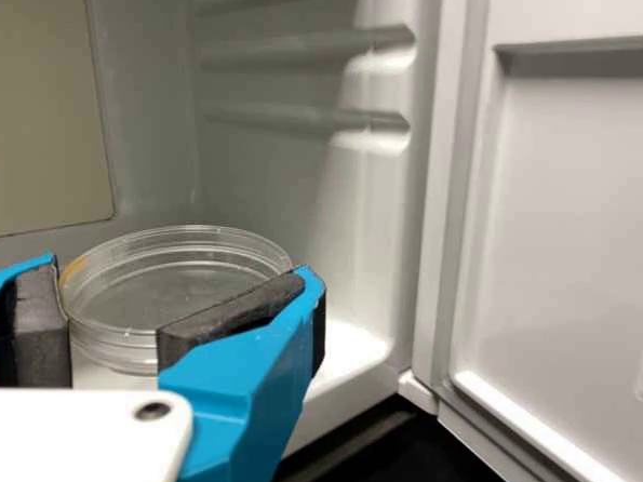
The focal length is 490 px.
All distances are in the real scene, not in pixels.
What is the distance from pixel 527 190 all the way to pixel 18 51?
40.1 centimetres

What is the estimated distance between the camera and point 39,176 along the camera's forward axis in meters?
0.421

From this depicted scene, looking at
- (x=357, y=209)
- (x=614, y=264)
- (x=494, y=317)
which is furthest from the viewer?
(x=357, y=209)

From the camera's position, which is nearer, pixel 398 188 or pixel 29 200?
pixel 398 188

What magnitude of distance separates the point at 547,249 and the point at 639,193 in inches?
1.82

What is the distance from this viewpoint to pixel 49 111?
16.24 inches

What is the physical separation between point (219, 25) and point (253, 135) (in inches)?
3.72

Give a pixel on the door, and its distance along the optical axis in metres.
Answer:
[559,250], 0.208 metres

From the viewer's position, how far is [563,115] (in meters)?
0.192

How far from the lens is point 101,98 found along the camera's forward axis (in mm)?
432

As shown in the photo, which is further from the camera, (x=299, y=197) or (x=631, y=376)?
(x=299, y=197)

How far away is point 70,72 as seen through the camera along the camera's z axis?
414mm

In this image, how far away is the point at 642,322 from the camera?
184mm

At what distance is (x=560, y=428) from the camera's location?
227mm

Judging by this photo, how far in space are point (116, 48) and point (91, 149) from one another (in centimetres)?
9.2

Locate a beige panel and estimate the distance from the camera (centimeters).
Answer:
(40, 108), 40.9 centimeters

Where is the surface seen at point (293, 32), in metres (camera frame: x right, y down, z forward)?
(-0.018, -0.136, 0.317)

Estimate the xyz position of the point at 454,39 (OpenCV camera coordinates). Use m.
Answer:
(0.060, -0.092, 0.222)

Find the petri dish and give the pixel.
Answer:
[176, 264]

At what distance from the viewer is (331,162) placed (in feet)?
1.042
